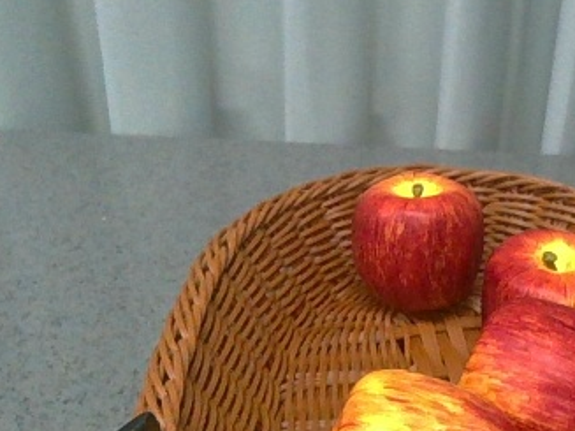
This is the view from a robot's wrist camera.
From the viewpoint of this photo, point <71, 180> is 59.5 centimeters away.
Between point <99, 185> and point <313, 294>, the nearer to the camera turns out to be point <313, 294>.
The camera's distance to point <115, 270> comes out to 45.5 centimeters.
